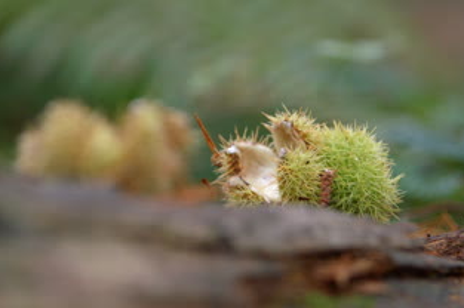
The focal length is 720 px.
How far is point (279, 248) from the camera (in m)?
0.226
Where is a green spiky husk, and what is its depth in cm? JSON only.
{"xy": [332, 157], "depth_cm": 29.1}
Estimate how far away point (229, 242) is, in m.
0.222
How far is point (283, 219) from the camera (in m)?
0.235
